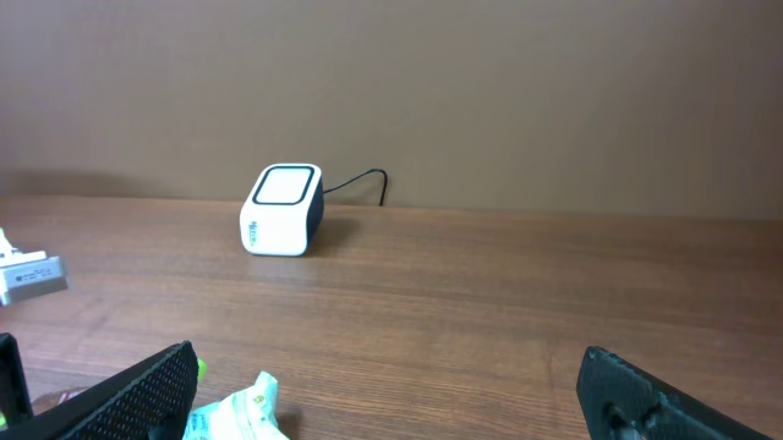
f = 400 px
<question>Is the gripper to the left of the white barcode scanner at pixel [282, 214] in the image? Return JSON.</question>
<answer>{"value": false}</answer>
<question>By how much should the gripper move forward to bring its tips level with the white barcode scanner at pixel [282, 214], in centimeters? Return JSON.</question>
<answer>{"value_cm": 37.7}</answer>
